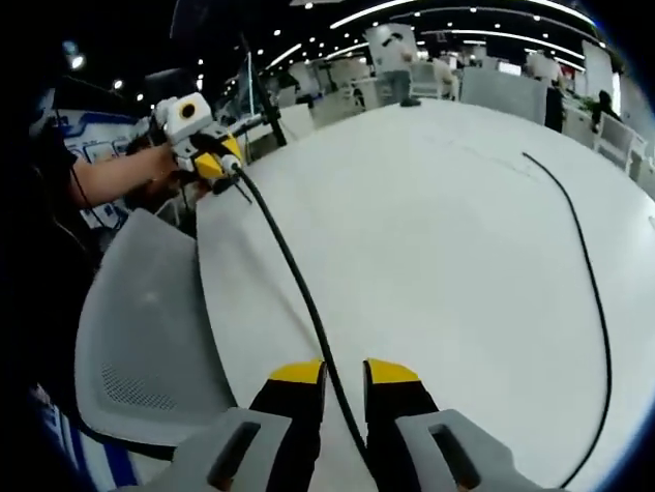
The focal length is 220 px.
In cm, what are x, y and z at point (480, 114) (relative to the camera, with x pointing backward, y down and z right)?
(-57.2, -51.3, 57.6)

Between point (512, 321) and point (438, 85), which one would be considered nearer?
point (512, 321)

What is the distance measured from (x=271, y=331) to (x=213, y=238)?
28.3 cm

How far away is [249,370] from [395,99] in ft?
12.15

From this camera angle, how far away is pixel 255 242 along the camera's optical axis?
0.35 meters

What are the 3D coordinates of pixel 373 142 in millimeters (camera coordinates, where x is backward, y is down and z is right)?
(-519, -271, 116)

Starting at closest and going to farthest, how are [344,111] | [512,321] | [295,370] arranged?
[295,370]
[512,321]
[344,111]

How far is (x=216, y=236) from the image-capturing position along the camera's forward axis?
0.41 meters

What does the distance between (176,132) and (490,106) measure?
1.18 meters

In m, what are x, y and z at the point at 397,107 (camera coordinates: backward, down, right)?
(-0.821, -0.638, 0.314)

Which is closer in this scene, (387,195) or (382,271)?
(382,271)

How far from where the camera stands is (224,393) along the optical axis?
7.61 inches

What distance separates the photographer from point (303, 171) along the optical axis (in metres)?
0.50

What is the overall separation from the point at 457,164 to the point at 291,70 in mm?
5753

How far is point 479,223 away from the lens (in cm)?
23.5

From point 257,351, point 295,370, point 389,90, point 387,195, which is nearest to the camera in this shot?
point 295,370

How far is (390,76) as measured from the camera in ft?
8.24

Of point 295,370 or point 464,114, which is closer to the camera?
point 295,370

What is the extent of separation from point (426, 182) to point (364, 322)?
10.07 inches

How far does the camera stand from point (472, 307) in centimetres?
16.9

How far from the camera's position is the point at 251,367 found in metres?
0.20

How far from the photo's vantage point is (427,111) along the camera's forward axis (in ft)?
2.22

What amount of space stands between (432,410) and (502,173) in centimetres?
41.9
